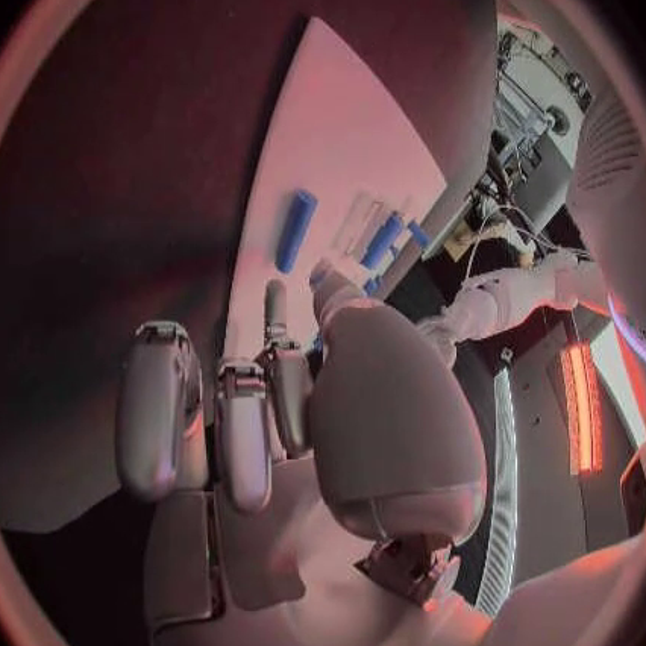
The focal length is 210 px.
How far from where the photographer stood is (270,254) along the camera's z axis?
0.147 metres

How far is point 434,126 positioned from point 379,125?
10.1 cm

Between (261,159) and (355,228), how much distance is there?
0.376ft

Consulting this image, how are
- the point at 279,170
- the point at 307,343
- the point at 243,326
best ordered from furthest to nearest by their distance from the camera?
1. the point at 307,343
2. the point at 243,326
3. the point at 279,170

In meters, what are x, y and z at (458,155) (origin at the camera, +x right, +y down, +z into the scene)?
(0.231, -0.232, 0.262)

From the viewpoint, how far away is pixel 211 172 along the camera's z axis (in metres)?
0.080

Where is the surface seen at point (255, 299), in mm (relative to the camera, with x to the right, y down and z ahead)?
(-58, -17, 171)

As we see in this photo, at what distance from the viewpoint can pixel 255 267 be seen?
5.68 inches

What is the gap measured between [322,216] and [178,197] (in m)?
0.109

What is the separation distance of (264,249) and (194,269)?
1.95 inches

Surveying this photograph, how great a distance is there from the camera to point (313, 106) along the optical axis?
86mm

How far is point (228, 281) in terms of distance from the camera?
0.139m

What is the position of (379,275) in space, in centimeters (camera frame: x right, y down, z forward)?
(11.9, -8.1, 41.5)

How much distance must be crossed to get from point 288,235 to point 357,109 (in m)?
0.081

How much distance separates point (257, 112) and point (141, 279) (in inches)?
3.57

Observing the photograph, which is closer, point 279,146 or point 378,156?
point 279,146

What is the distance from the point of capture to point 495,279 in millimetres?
360

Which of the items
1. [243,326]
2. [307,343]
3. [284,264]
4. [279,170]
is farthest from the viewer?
[307,343]

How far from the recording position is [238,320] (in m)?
0.174

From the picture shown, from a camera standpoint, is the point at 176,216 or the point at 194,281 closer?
the point at 176,216

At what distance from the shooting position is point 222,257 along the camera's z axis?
0.121 metres

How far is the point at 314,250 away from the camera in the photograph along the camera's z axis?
0.613 feet

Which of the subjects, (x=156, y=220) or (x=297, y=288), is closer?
(x=156, y=220)
